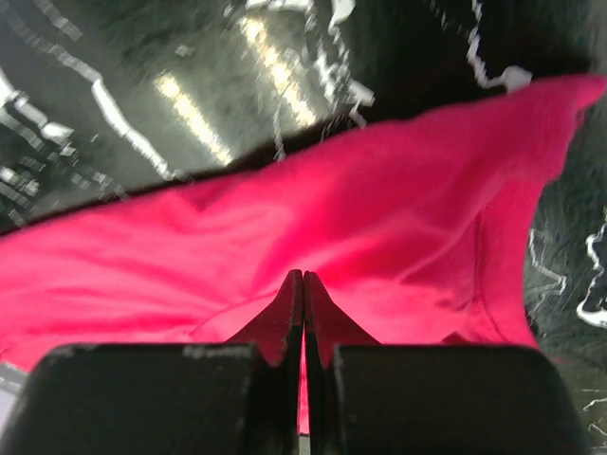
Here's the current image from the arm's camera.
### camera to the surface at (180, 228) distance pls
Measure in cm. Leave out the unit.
17.7

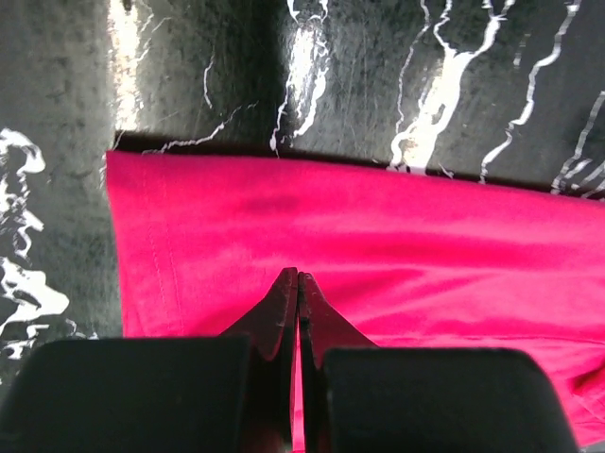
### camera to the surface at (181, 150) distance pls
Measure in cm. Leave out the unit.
14.1

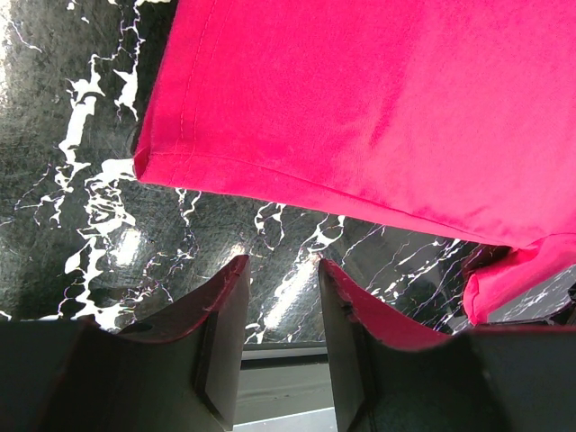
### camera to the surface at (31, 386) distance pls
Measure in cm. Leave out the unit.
3.0

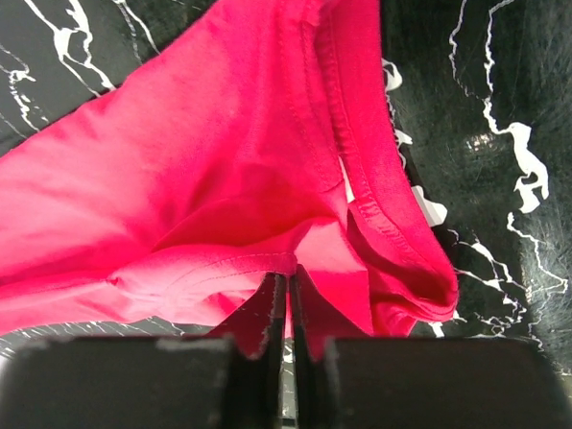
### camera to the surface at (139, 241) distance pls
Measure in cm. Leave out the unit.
27.8

